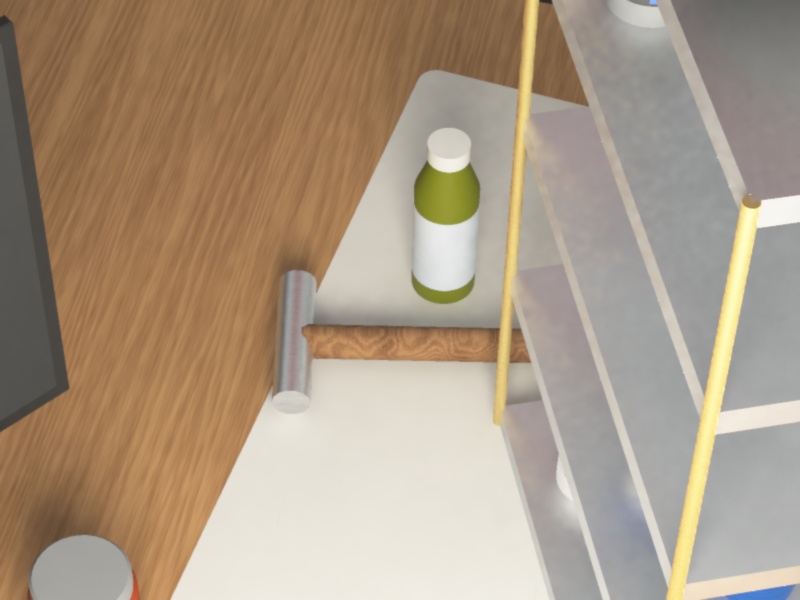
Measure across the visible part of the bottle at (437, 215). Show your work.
Actual span ≈ 4.6 cm
Endpoints: (413, 215), (478, 216)
Span in pixels = √((478 − 413)² + (216 − 215)²) = 65 px
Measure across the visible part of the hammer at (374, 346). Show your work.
Actual span ≈ 15.6 cm
Endpoints: (276, 340), (497, 354)
Span in pixels = √((497 − 276)² + (354 − 340)²) = 221 px
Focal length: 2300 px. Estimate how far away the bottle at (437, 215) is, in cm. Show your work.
Distance = focal length × actual span / span in pixels = 2300 × 4.6 / 65 = 162.8 cm
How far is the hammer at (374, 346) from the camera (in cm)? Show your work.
Distance = focal length × actual span / span in pixels = 2300 × 15.6 / 221 = 162.4 cm
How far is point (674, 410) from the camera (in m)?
1.23
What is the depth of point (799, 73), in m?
0.99
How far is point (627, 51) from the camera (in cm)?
120.5
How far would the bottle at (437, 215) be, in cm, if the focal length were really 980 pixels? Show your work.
Distance = focal length × actual span / span in pixels = 980 × 4.6 / 65 = 69.4 cm
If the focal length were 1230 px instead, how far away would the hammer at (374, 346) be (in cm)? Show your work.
Distance = focal length × actual span / span in pixels = 1230 × 15.6 / 221 = 86.8 cm
